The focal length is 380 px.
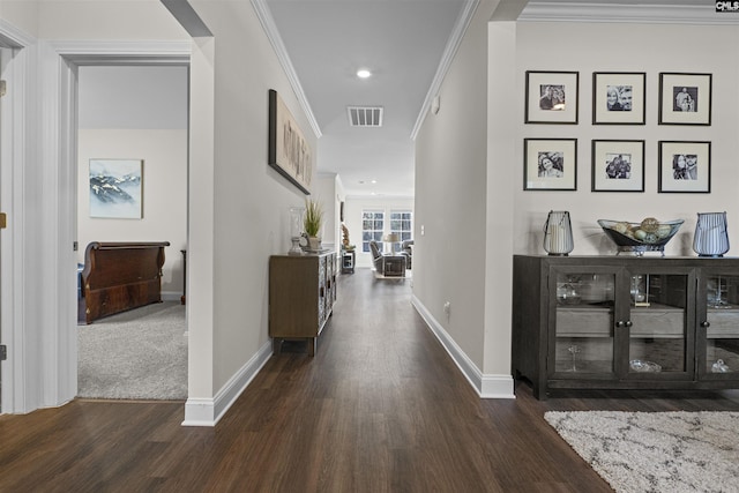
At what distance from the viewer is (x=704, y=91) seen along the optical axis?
2.62 m

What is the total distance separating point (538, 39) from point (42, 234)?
10.7 ft

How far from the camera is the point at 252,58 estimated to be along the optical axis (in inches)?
98.7

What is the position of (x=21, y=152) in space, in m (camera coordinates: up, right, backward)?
(0.48, -1.78, -1.92)

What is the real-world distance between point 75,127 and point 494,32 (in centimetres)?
250

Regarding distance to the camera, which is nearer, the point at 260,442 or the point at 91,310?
the point at 260,442

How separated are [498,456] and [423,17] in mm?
2816

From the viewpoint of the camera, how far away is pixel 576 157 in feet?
8.50

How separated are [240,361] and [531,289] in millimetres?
1830

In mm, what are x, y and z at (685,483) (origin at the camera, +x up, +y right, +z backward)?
(-885, 1181, -1409)

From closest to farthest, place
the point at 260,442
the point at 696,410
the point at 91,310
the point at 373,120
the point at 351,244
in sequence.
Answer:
the point at 260,442 → the point at 696,410 → the point at 91,310 → the point at 373,120 → the point at 351,244

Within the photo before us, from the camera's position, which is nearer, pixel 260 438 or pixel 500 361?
pixel 260 438

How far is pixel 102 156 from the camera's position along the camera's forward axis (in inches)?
216

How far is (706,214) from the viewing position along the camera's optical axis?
7.95 feet

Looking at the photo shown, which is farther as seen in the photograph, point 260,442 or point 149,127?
point 149,127

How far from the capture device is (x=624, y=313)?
2.22 m

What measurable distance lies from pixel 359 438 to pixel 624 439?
1219 mm

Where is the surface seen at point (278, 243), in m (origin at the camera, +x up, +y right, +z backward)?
(0.03, -0.81, -3.38)

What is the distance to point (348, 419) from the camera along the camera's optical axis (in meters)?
1.92

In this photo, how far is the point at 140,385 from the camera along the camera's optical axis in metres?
2.34

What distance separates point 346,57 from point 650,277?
2.88 m

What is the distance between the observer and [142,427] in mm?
1837

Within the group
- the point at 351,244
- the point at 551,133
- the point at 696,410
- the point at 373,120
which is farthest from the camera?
the point at 351,244
